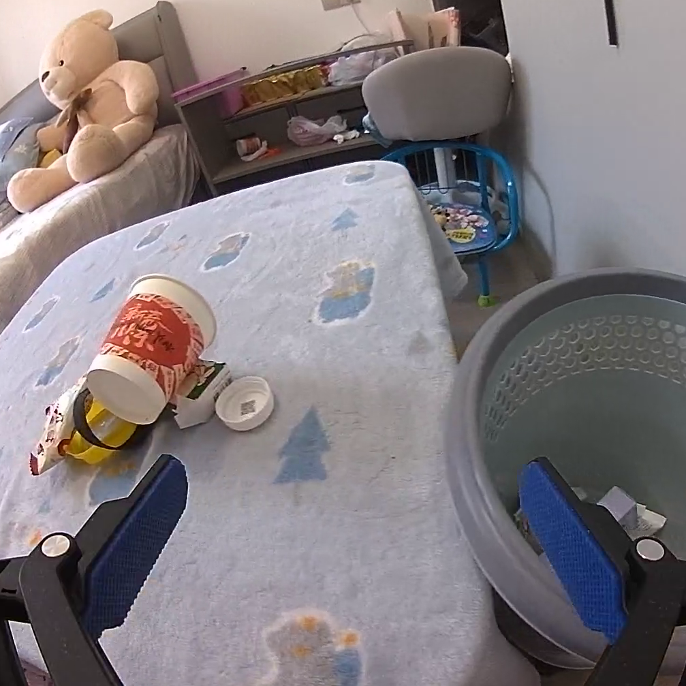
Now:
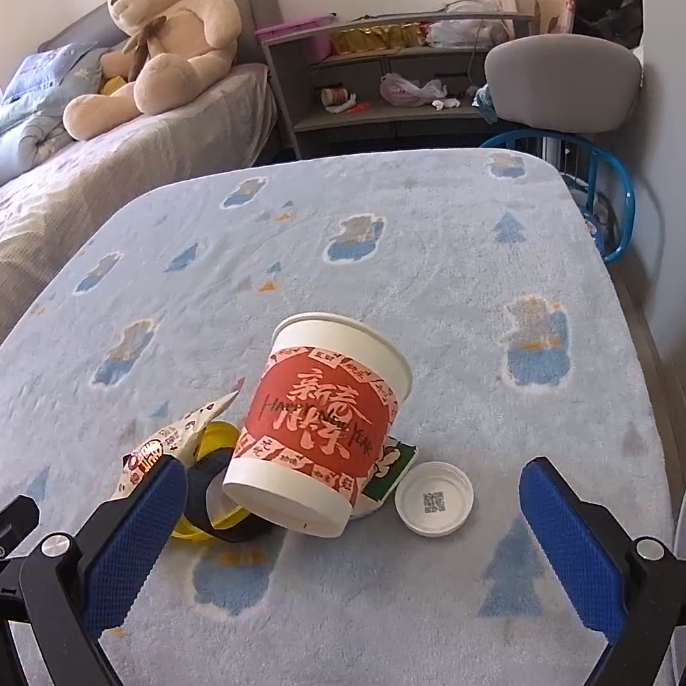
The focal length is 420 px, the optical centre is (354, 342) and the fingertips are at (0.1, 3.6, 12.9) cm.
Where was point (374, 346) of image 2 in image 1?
[181, 290]
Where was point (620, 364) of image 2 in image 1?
[416, 293]
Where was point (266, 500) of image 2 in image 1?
[107, 385]
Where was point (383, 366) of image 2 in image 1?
[185, 301]
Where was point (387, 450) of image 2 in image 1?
[206, 368]
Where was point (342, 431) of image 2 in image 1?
[149, 334]
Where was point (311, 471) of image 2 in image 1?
[127, 356]
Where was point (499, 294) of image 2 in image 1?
[323, 266]
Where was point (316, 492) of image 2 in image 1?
[129, 368]
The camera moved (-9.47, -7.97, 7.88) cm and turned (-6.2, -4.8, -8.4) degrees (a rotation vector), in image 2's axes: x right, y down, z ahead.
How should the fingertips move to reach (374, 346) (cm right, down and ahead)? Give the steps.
Same point in image 1: (181, 290)
Lens distortion: too large to triangulate
Depth ≈ 17.8 cm
Right of the camera = (x - centre x) × depth / focal length = (374 - 354) × 17.8 / 420 = 0.8 cm
Down from the camera = (y - centre y) × depth / focal length = (346 - 342) × 17.8 / 420 = 0.2 cm
From the fingertips = (right, down, depth) - fingertips = (0.8, 0.2, 17.8) - (0.1, 3.6, 12.9) = (0.7, -3.4, 4.9) cm
Is that point where the fingertips would close? no
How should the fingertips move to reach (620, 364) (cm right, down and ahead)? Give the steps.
Same point in image 1: (416, 293)
Lens distortion: too large to triangulate
Depth ≈ 24.1 cm
Right of the camera ≈ 17.9 cm
Down from the camera ≈ 1.5 cm
From the fingertips = (right, down, depth) - fingertips = (17.9, 1.5, 24.1) - (0.1, 3.6, 12.9) = (17.8, -2.1, 11.2) cm
Is that point where the fingertips would close? no
